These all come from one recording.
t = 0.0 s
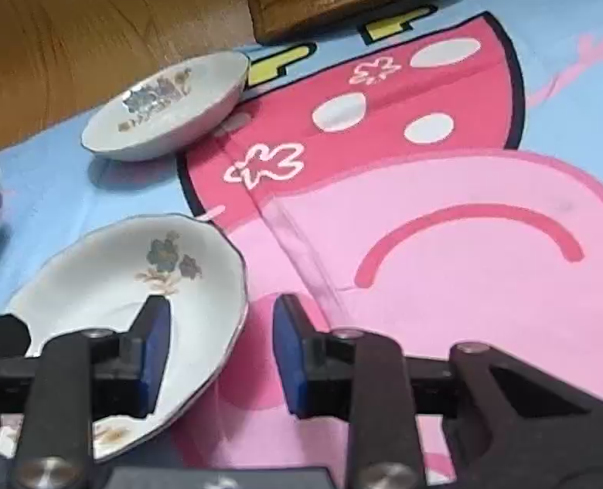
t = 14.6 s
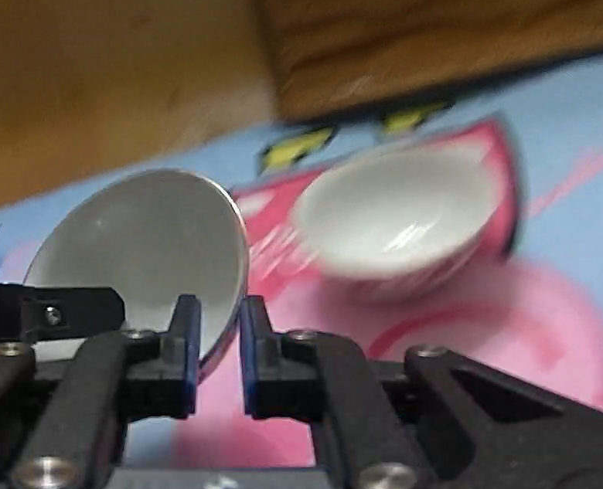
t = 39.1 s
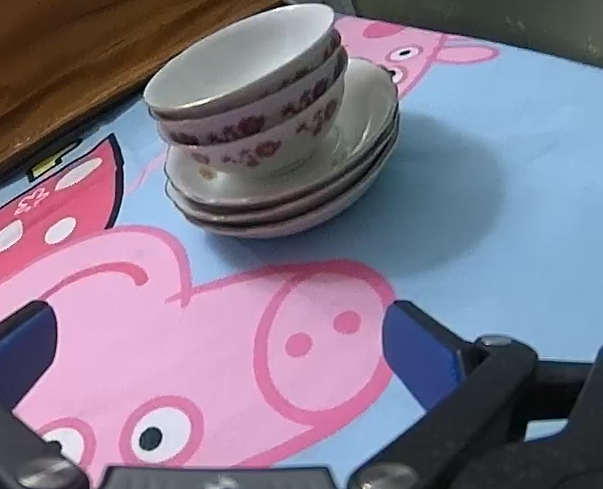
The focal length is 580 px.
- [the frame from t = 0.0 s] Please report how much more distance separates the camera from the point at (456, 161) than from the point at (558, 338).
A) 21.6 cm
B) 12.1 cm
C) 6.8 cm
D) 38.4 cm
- C) 6.8 cm
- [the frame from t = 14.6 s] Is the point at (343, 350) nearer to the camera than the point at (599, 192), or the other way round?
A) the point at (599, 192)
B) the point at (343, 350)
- B) the point at (343, 350)
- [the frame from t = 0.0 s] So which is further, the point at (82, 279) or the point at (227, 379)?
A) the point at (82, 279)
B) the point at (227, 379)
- A) the point at (82, 279)
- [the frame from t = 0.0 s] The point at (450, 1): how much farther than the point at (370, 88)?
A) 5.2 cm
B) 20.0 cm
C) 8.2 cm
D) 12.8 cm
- A) 5.2 cm
